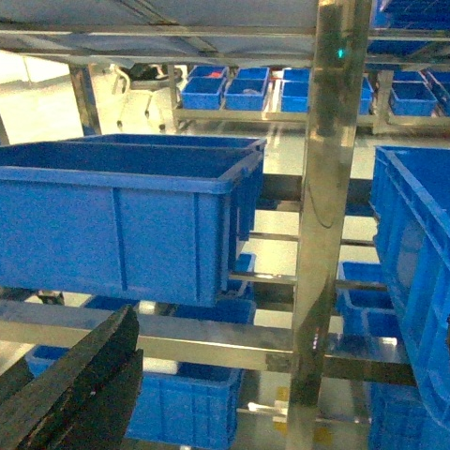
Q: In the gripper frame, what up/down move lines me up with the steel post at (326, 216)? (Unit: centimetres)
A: down 9.3
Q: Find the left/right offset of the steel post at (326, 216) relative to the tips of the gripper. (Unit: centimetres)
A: right 4.8
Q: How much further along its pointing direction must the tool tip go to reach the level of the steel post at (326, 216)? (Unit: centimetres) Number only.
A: 23.3
